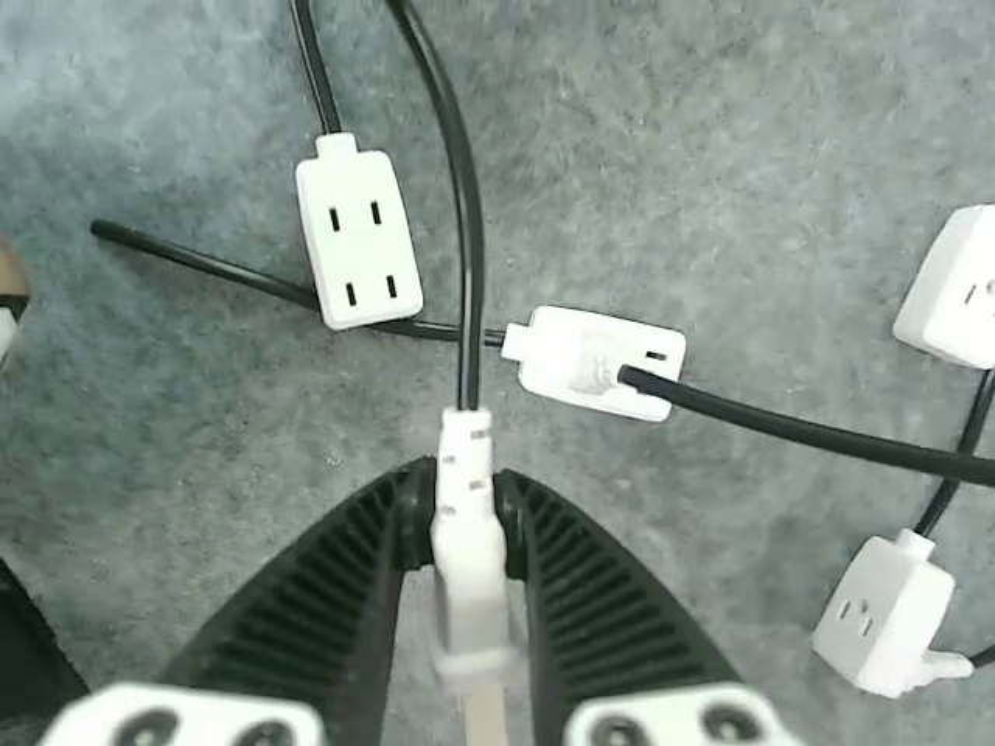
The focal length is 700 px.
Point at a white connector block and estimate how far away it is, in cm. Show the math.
Pixel: (596, 362)
Edge pixels: (580, 407), (601, 314)
Size in pixels = sqrt((601 - 580)^2 + (407 - 314)^2) = 95 px
Actual size ≈ 3.0 cm
Distance = focal length * actual size / size in pixels = 700 * 3.0 / 95 = 22.1 cm
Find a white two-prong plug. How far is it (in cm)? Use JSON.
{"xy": [465, 536], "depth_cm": 11.6}
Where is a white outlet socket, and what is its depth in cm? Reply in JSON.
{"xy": [359, 247], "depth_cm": 20.4}
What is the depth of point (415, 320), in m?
0.23
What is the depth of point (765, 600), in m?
0.26
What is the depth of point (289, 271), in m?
0.22
